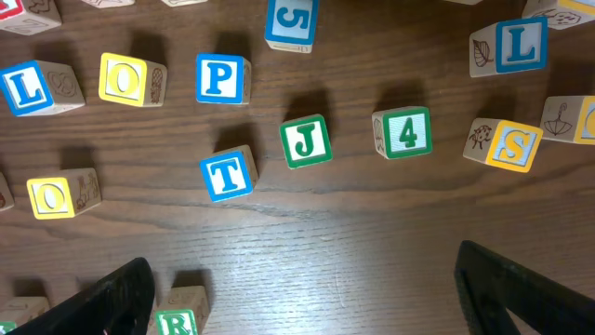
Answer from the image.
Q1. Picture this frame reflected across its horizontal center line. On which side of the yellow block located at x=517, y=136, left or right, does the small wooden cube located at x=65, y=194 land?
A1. left

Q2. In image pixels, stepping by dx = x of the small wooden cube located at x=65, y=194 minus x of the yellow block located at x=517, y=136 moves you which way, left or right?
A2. left

